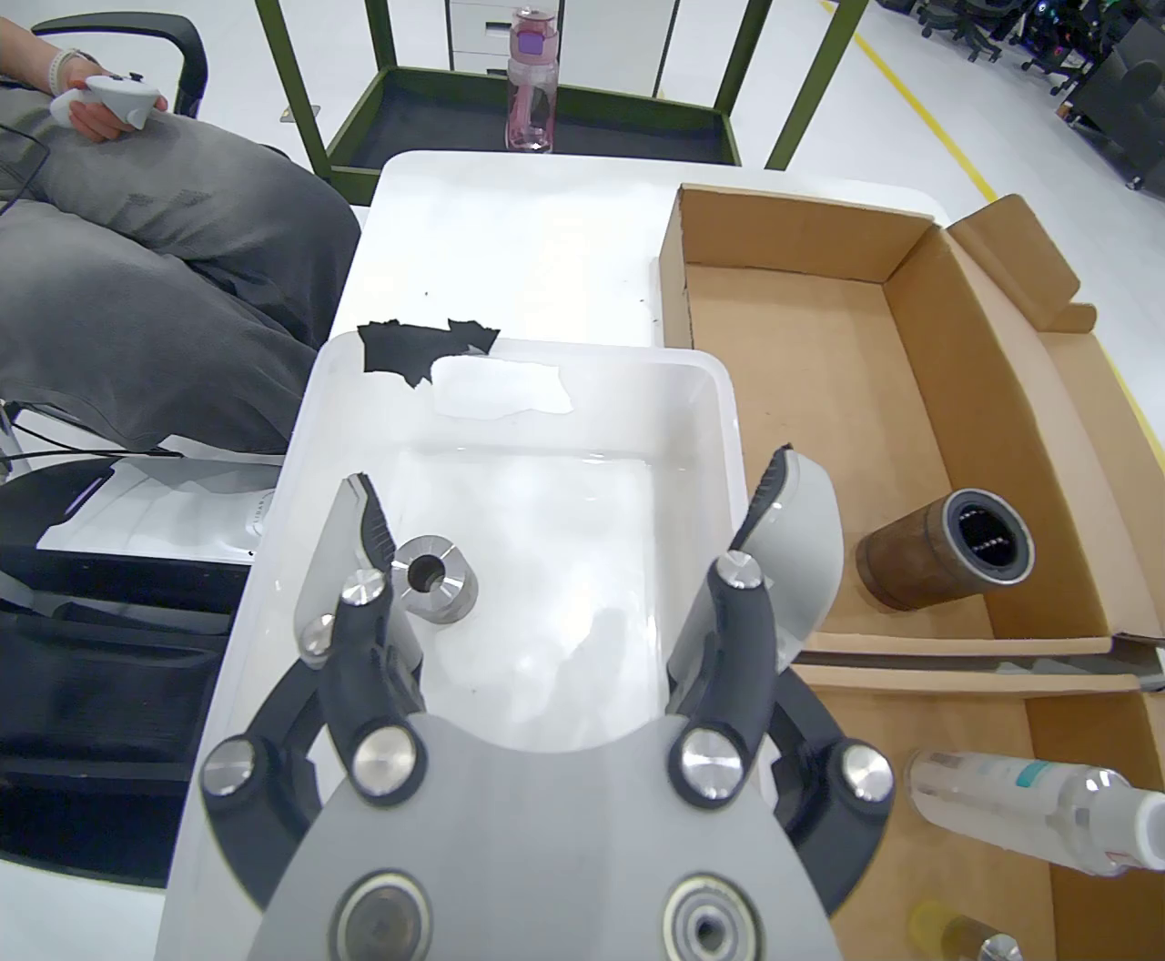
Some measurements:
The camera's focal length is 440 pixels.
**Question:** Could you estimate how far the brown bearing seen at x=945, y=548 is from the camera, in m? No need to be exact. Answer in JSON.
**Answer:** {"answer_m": 0.21}

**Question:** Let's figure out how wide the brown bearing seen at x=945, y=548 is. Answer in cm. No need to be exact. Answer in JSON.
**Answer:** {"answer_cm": 5}

